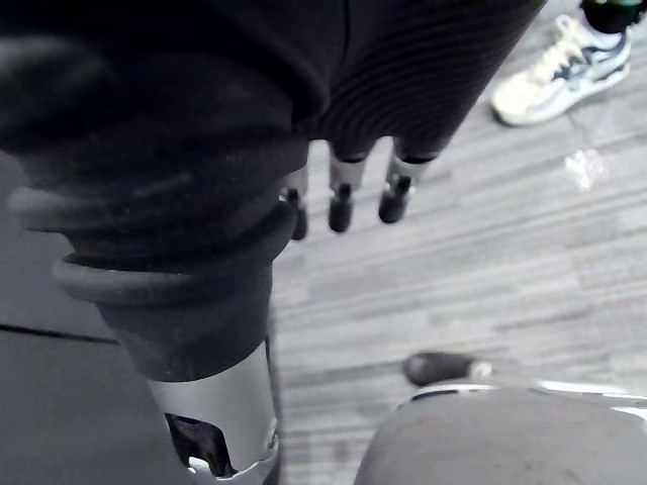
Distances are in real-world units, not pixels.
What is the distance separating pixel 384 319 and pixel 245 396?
51.0 centimetres

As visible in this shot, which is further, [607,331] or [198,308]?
[607,331]

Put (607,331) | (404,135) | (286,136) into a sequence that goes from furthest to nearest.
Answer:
(607,331) > (404,135) > (286,136)

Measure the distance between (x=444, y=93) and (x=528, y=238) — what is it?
54.6 cm

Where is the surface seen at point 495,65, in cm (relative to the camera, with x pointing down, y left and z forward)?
(-4.6, -4.4, 7.4)

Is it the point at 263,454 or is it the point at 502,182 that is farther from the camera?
the point at 502,182

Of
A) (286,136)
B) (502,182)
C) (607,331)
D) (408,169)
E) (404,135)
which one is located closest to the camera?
(286,136)

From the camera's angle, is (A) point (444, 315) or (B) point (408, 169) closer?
(B) point (408, 169)

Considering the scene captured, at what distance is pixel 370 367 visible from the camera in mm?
552

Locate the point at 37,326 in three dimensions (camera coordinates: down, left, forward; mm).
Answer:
(62, 234, 254)

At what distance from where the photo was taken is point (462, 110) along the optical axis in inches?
3.48

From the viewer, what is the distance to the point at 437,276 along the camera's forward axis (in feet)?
1.80

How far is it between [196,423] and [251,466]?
0.103ft

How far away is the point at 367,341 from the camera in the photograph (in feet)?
1.85

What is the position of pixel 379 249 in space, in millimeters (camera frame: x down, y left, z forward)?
(-9, -126, 600)

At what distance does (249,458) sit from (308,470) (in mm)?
557

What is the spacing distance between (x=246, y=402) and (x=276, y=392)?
57.4cm

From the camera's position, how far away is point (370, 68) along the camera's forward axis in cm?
7.0

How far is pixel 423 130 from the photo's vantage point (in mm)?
94

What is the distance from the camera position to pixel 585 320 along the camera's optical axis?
0.46 metres

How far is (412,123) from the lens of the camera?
89 millimetres

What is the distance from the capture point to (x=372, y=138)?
10.0 cm

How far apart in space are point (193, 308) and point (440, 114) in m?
0.08
